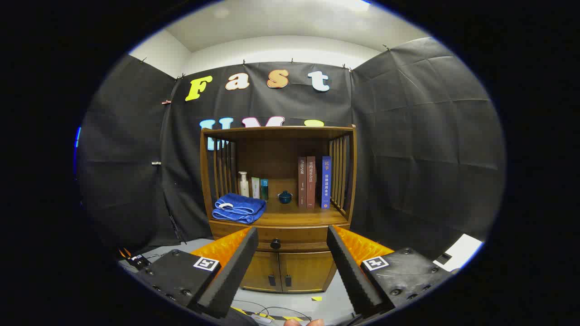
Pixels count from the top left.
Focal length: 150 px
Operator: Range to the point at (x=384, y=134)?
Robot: 917 mm.
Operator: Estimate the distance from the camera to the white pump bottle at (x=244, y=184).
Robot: 725 mm.
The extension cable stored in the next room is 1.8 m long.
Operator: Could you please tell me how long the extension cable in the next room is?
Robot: The extension cable in the next room is 1.8 m long.
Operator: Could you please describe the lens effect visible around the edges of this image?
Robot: Circular fisheye with black borders
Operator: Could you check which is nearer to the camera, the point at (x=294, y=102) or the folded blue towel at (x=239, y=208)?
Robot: The folded blue towel at (x=239, y=208).
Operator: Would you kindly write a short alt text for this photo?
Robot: A fisheye view of a gripper facing a cabinet with books, bottles and a folded blue cloth, in front of dark curtains with colourful letters.
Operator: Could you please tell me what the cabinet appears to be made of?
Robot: The cabinet appears to be made of wood.
